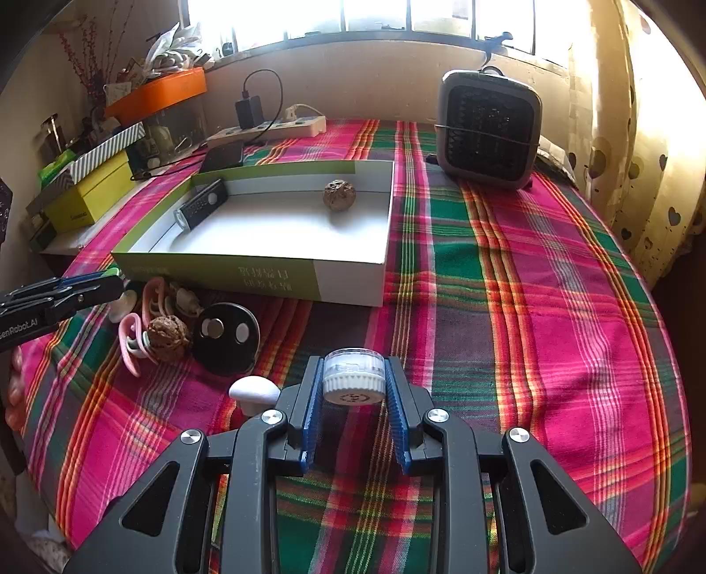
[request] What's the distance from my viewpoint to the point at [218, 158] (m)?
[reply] Approximately 0.371 metres
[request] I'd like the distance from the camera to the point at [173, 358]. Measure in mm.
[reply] Approximately 136 millimetres
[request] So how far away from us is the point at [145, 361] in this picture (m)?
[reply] Approximately 0.145 metres
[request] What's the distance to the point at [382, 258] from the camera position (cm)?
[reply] Approximately 13.9 centimetres
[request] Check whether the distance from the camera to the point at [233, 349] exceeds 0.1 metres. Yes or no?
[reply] Yes
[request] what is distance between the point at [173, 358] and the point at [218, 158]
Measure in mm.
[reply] Approximately 373 millimetres
